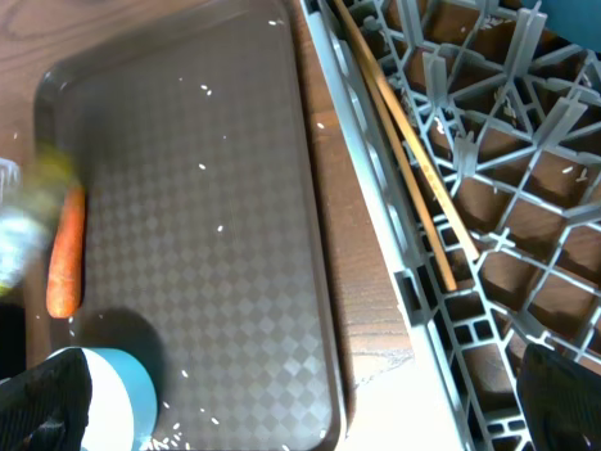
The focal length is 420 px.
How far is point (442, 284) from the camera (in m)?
0.30
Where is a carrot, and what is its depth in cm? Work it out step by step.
Location: (63, 291)
Edges: (61, 318), (71, 188)
Apparent span = √((71 − 61)² + (318 − 188)²) = 130 px
True span ≈ 12.8 cm
Distance = focal length × true span / apparent span = 420 × 12.8 / 130 = 41.4 cm
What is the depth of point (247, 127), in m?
0.37
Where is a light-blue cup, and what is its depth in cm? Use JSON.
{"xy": [123, 396], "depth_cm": 33.9}
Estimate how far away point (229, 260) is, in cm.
36.5
